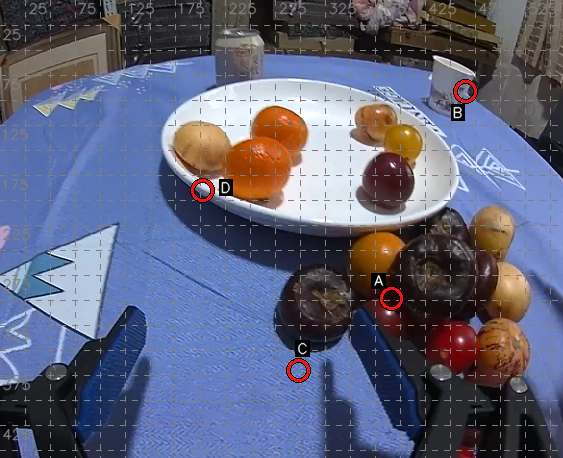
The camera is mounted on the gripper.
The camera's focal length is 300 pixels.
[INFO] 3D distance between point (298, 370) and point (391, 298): 6cm
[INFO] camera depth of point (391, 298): 14cm
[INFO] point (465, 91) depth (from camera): 37cm
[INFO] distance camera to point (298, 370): 14cm
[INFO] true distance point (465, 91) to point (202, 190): 44cm
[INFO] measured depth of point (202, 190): 17cm
